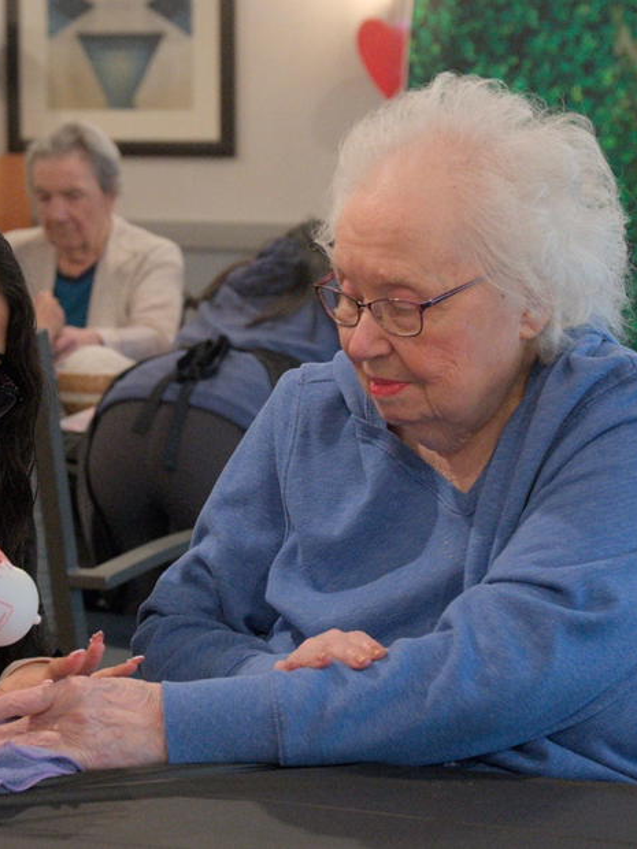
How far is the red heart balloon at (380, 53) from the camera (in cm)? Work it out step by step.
Endpoints: (386, 22), (383, 95)
Actual size ≈ 31.8 cm
Apparent size = √((386 - 383)² + (95 - 22)²) = 73 px
Focal length ≈ 1380 px
Distance = focal length × actual size / apparent size = 1380 × 31.8 / 73 = 601.2 cm
